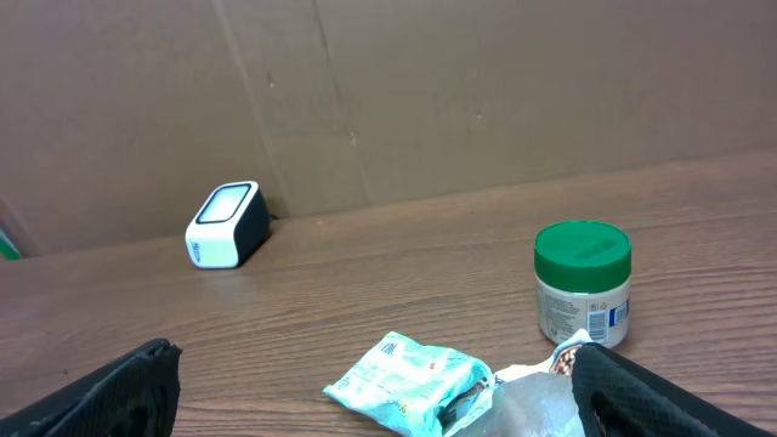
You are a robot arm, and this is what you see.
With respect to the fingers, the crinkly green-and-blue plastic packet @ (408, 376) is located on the right.
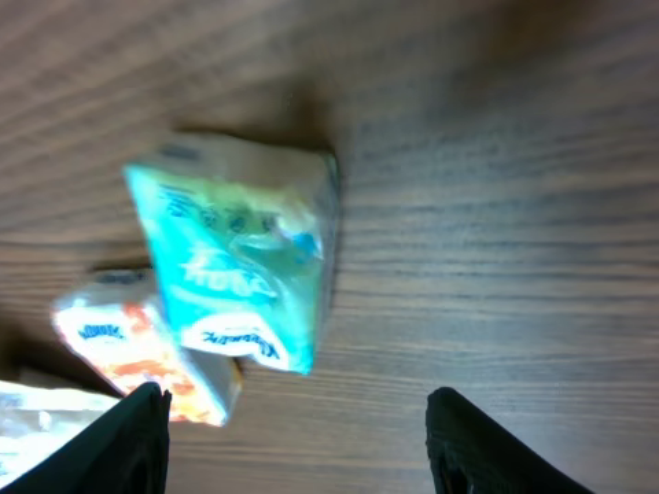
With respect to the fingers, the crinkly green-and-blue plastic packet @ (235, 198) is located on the left.
